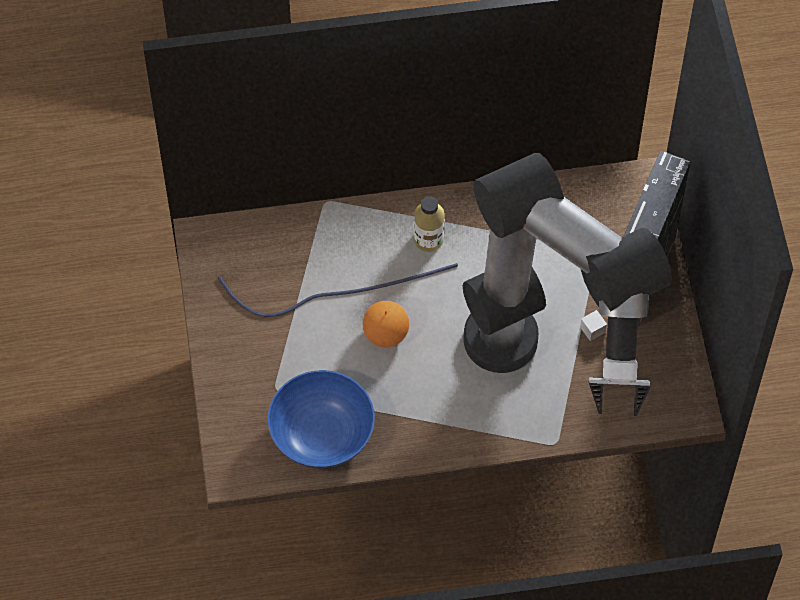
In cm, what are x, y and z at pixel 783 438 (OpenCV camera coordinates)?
(82.6, 29.8, 531.6)

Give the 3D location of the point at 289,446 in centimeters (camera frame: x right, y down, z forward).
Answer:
(-19.1, 25.4, 427.4)

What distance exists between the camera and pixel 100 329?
17.852 feet

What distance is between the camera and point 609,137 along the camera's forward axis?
15.776ft

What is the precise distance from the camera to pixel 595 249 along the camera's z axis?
3.863 metres

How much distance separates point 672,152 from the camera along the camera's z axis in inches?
178.17

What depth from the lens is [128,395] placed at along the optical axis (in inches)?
211.19

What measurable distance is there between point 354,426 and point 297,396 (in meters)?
0.113

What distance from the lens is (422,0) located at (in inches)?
230.78

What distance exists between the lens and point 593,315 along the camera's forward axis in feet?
14.365

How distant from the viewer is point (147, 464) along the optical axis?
5.286 metres

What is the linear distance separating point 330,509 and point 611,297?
153.9 centimetres

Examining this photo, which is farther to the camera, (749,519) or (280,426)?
(749,519)

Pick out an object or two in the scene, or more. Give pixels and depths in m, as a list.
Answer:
- bottle (429, 225): 4.398 m
- cube (593, 325): 4.369 m

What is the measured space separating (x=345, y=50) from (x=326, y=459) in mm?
737

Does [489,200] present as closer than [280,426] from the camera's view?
Yes

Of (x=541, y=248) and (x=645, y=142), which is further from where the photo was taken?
(x=645, y=142)

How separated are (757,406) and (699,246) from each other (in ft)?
3.438
